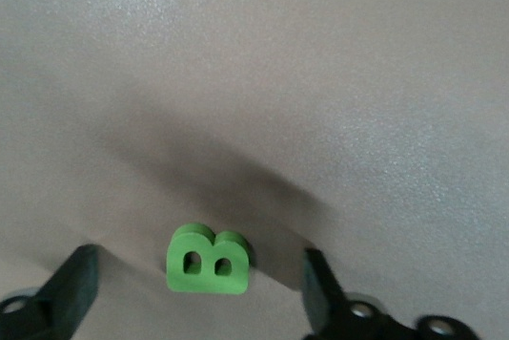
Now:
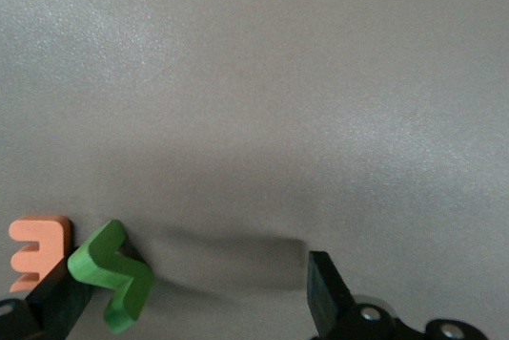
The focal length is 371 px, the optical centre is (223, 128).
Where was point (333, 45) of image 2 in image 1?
[158, 244]
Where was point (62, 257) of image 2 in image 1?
on the gripper
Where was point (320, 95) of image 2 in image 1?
[137, 285]
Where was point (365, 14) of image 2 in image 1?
[197, 224]
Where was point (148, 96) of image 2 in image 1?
out of view
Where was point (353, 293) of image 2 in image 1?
on the gripper
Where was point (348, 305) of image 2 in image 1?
on the gripper
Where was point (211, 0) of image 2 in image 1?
[44, 177]
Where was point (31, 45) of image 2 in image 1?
out of view
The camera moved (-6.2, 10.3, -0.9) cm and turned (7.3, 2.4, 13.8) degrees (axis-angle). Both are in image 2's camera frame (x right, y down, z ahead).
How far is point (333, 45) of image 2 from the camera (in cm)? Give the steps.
In image 1: (158, 244)
Lens distortion: small
Corrected for the turn = (158, 244) rotated by (-7.3, -2.4, -13.8) degrees = (175, 314)
Disparity in y = 314 - 45 = 269 px
Pixels from centre = 314 - 128 = 186 px
Depth = (focal length * move down - pixels from centre * move ahead) / disparity = (371 * 10.3 - 186 * (-0.9)) / 269 = (3821.3 - (-167.4)) / 269 = 3988.7 / 269 = 14.8 cm
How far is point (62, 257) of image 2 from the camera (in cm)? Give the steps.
In image 1: it moves with the camera, so can't triangulate
Estimated depth: about 14.0 cm
